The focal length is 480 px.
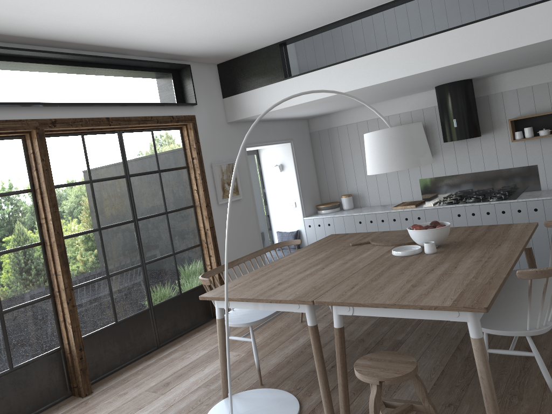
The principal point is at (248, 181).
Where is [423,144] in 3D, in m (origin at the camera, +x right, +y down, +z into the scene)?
(1.17, -0.25, 3.18)

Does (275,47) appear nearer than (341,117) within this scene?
Yes

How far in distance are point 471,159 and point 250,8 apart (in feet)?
11.7

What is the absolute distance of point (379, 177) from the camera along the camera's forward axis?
21.5ft

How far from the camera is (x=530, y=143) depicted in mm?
5442

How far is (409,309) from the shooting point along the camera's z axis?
96.3 inches

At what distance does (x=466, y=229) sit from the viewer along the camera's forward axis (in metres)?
4.02

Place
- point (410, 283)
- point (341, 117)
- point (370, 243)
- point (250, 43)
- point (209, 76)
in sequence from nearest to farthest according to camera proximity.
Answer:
point (410, 283)
point (370, 243)
point (250, 43)
point (209, 76)
point (341, 117)

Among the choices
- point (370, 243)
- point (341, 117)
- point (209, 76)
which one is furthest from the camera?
point (341, 117)

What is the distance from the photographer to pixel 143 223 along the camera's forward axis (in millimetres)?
4658

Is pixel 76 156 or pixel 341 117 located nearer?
pixel 76 156

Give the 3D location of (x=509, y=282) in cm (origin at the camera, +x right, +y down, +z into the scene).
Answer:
(186, 72, 339)

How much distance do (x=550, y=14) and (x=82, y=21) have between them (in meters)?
3.51

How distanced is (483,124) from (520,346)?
310 centimetres

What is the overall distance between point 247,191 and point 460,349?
9.81ft

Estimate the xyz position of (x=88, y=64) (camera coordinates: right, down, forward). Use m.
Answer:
(-1.46, -1.06, 4.35)

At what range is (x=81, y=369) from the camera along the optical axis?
3811 millimetres

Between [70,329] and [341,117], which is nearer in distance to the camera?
[70,329]

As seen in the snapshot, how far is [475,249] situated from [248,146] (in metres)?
3.17

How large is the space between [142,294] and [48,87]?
2063 mm

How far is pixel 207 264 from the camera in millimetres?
5250

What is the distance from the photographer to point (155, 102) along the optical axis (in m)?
4.95

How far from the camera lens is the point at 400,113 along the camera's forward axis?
20.7 feet
